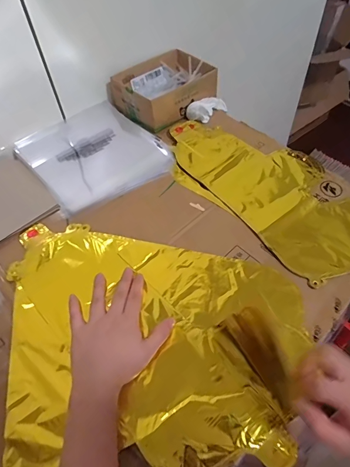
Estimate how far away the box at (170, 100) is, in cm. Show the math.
Edges: (120, 112), (210, 64)
Actual size ≈ 21.0 cm
Apparent size = √((210 - 120)² + (112 - 64)²) = 102 px
Focal length ≈ 330 px
Distance = focal length · actual size / apparent size = 330 · 21.0 / 102 = 67.9 cm
